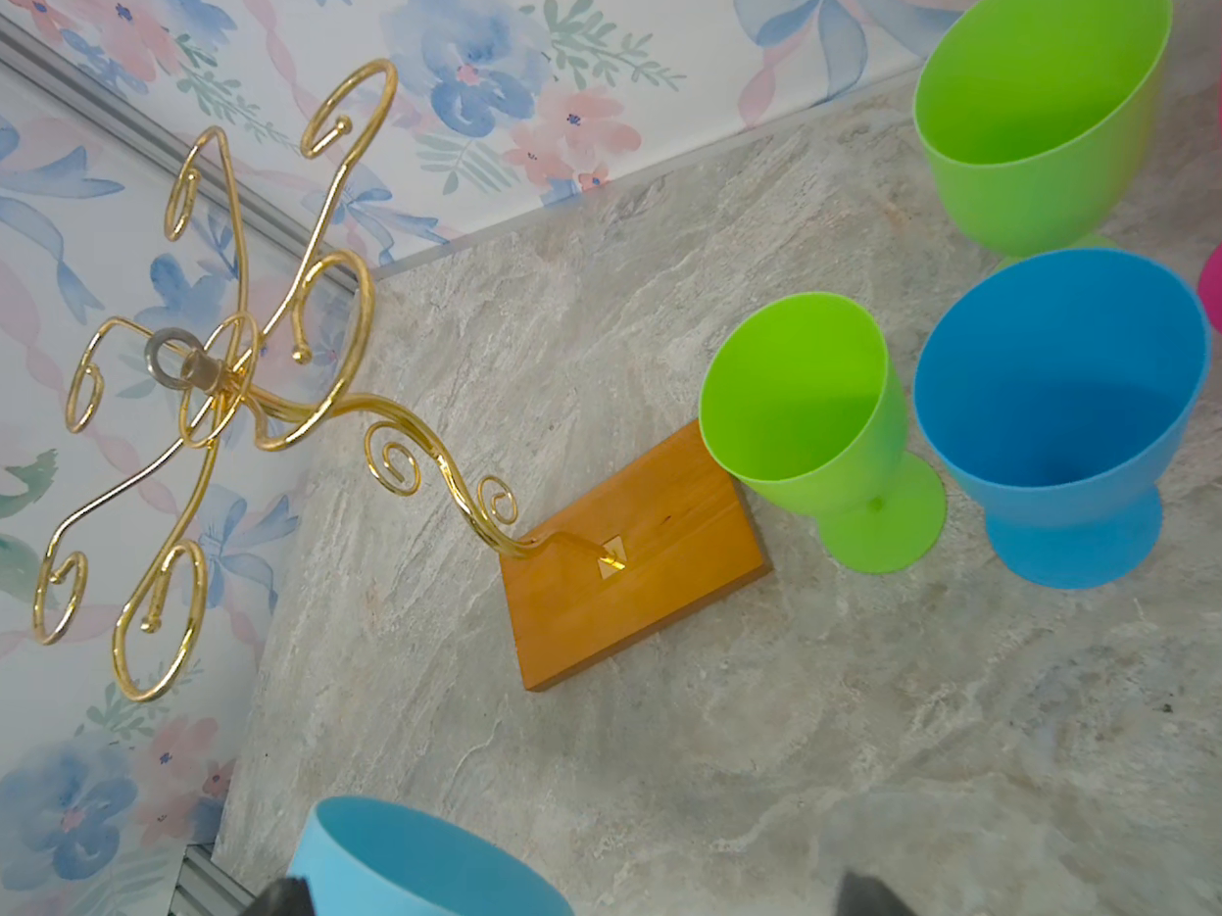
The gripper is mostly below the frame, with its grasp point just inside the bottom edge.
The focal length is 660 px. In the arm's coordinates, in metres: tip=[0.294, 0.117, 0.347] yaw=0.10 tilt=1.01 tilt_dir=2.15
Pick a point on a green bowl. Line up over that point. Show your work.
Green bowl: at (1038, 86)
Spot straight below the gripper: (940, 844)
Offset right in the image ≈ 0.115 m
Offset up in the image ≈ 0.299 m
Image right, in the arm's axes = (cos(yaw), sin(yaw)) = (cos(0.10), sin(0.10)) = (0.995, 0.100)
Image up, in the arm's axes = (-sin(yaw), cos(yaw)) = (-0.100, 0.995)
Move = offset right × image right + offset up × image up = 0.115 × (0.995, 0.100) + 0.299 × (-0.100, 0.995) = (0.085, 0.309) m
New position = tip + move = (0.294, 0.117) + (0.085, 0.309) = (0.379, 0.426) m
Length of the move = √(0.085² + 0.309²) = 0.320 m
Lined up to begin with (within 0.02 m)? 0.320 ≥ 0.02, so no
